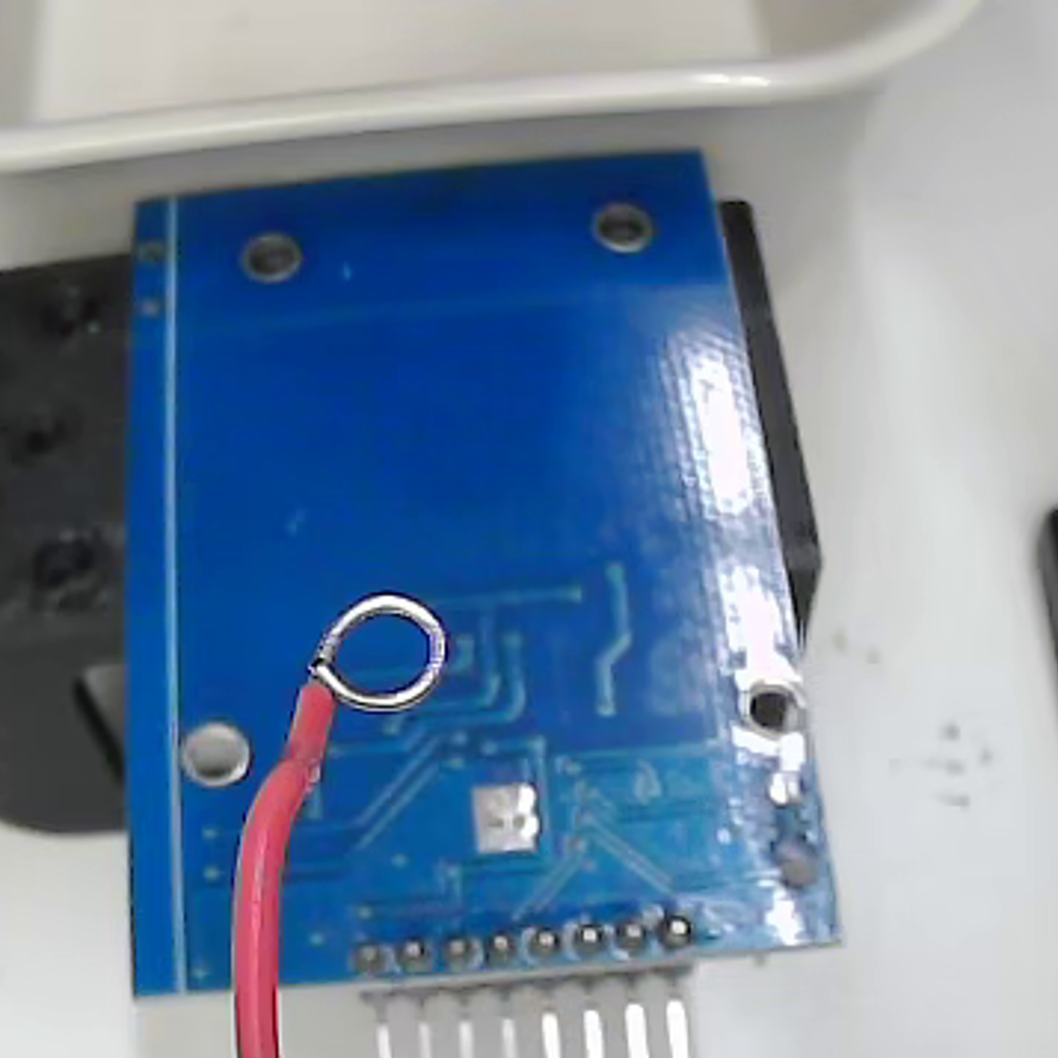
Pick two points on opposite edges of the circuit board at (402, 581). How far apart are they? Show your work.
Actual size ≈ 8.5 cm
Opposite edges: (129, 607), (778, 546)
Size in the image = sqrt((778 - 129)^2 + (607 - 546)^2) = 652 px
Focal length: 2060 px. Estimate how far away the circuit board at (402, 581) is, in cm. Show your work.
Depth = focal length * actual size / size in the image = 2060 * 8.5 / 652 = 26.9 cm
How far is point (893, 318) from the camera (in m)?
0.371
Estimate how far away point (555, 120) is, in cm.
29.6
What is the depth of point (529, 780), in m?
0.251
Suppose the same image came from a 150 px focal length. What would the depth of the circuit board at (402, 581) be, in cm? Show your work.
Depth = focal length * actual size / size in the image = 150 * 8.5 / 652 = 2.0 cm
